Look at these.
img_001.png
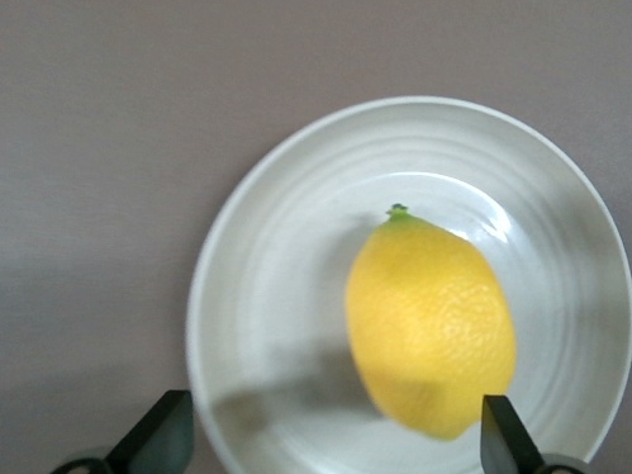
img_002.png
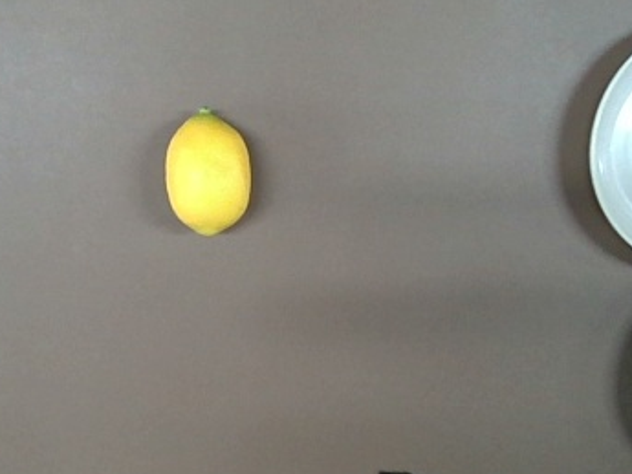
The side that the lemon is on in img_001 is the right.
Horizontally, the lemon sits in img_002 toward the left.
